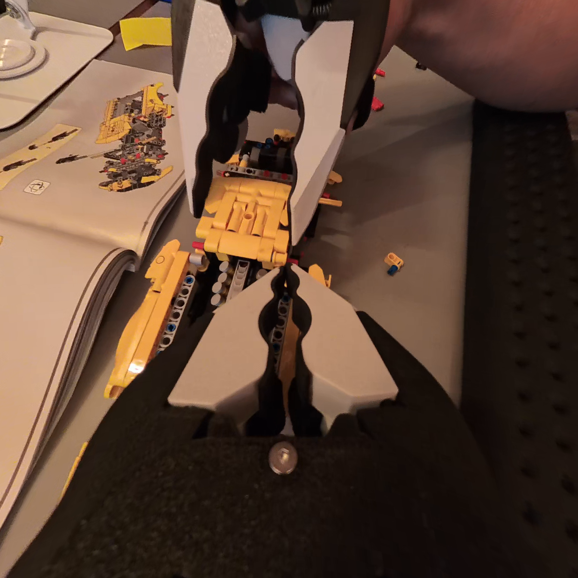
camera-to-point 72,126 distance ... 26.8 cm
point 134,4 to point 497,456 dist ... 70.0 cm
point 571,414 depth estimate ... 15.7 cm
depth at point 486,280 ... 19.9 cm
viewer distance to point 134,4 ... 38.0 cm
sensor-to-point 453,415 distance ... 6.1 cm
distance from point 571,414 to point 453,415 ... 17.7 cm
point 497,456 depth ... 14.8 cm
